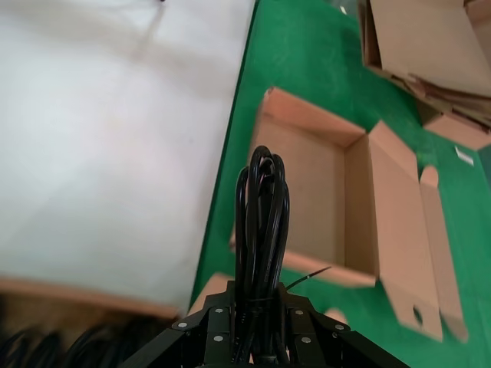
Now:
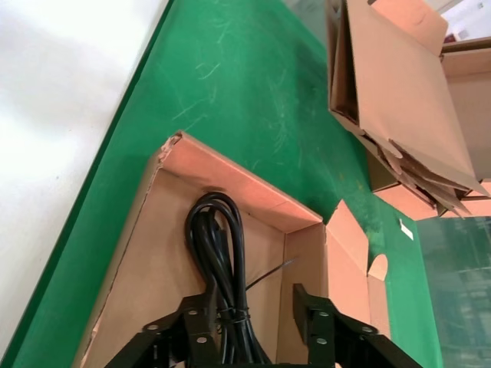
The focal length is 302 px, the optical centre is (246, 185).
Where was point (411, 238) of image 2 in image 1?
[471, 163]
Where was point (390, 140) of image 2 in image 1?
[408, 73]
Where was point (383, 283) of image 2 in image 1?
[437, 190]
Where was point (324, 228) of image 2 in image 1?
[367, 137]
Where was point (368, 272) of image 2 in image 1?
[420, 180]
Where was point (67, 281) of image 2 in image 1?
[232, 159]
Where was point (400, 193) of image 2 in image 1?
[448, 124]
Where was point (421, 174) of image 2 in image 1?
[442, 94]
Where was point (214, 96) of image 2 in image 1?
[287, 73]
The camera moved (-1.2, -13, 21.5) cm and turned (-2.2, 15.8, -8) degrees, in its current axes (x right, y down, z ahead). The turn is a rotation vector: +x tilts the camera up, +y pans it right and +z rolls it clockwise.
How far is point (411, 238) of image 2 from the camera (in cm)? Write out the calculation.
Same point in image 1: (471, 163)
Lens distortion: small
With the camera's turn undone = (471, 163) rotated by (2.2, -15.8, 8) degrees = (363, 177)
Parallax in y = 177 - 238 = -61 px
Pixels from centre = 177 - 185 = -8 px
Depth = (focal length * move down - pixels from centre * move ahead) / parallax = (302 * (-13) - (-8) * 21.5) / (-61) = (-3926 - (-172)) / (-61) = -3754 / (-61) = 61.5 cm
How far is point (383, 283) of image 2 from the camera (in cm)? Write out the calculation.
Same point in image 1: (437, 190)
Lens distortion: small
With the camera's turn undone = (437, 190) rotated by (2.2, -15.8, 8) degrees = (334, 196)
Parallax in y = 196 - 283 = -87 px
Pixels from centre = 196 - 185 = 11 px
Depth = (focal length * move down - pixels from centre * move ahead) / parallax = (302 * (-13) - 11 * 21.5) / (-87) = (-3926 - 236.5) / (-87) = -4162.5 / (-87) = 47.8 cm
